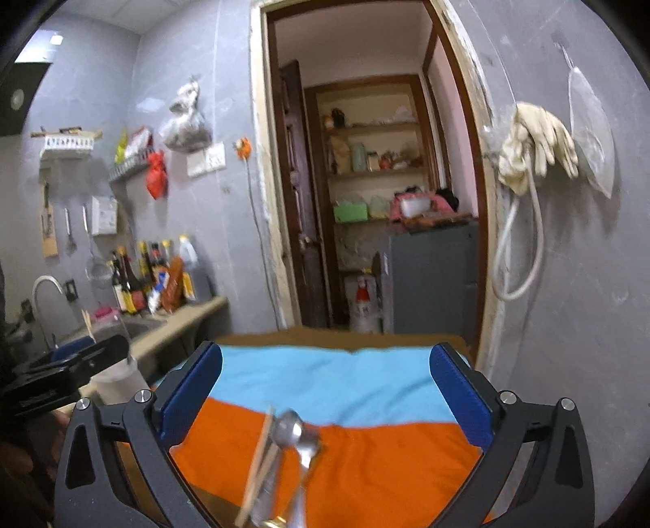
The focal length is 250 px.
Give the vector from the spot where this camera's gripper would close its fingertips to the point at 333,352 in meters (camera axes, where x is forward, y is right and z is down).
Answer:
(0.289, 0.018, 0.105)

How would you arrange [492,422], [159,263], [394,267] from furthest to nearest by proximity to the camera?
[394,267] → [159,263] → [492,422]

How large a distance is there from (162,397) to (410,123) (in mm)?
2135

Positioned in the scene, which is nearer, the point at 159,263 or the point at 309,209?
the point at 159,263

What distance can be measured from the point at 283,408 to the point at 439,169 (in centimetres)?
188.8

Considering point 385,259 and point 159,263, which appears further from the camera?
point 385,259

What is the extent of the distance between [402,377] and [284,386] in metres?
0.181

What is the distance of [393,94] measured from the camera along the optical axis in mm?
1680

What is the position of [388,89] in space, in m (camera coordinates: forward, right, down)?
(1.621, 0.546, -1.516)

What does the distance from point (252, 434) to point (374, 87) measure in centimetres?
225.3

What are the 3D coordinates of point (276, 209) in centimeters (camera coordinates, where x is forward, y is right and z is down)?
(77.2, -14.6, -19.7)

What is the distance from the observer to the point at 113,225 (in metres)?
0.771

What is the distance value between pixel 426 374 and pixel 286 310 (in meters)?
0.596

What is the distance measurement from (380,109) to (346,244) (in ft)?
3.995

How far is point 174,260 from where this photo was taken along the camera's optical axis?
775 millimetres

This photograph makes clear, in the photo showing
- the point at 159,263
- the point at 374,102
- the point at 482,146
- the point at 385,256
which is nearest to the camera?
the point at 482,146

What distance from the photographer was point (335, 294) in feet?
6.754

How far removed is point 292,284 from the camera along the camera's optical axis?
2.811 feet

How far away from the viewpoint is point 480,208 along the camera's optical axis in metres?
0.703

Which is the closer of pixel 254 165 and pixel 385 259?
pixel 254 165

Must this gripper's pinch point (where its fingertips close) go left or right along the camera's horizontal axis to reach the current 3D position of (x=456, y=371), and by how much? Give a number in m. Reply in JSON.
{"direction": "right", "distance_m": 0.050}

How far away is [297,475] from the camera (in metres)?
0.206

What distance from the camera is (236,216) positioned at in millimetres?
789

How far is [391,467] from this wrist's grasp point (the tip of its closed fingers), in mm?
210

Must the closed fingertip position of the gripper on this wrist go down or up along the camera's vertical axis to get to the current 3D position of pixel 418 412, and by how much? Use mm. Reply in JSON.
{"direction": "down", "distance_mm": 152}

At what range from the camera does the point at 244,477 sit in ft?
0.654

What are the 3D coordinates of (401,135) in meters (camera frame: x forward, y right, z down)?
(1.781, 0.660, -1.128)
